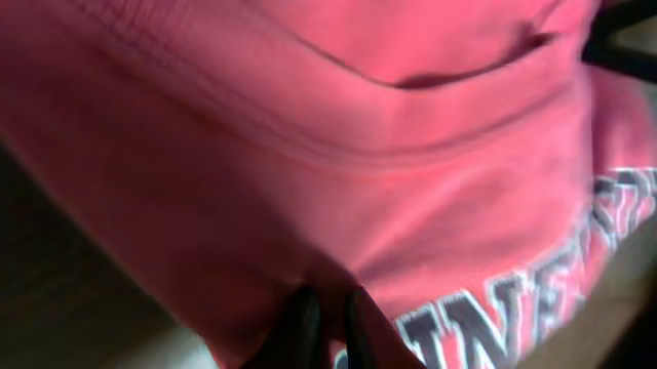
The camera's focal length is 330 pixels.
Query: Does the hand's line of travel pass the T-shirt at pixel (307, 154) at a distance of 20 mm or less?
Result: No.
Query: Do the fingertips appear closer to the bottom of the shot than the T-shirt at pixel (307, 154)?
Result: Yes.
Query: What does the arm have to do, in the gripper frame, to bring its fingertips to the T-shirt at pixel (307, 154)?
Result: 7 mm to the left, 34 mm up, 29 mm forward.
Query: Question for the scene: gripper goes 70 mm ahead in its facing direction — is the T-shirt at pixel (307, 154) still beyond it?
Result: No.
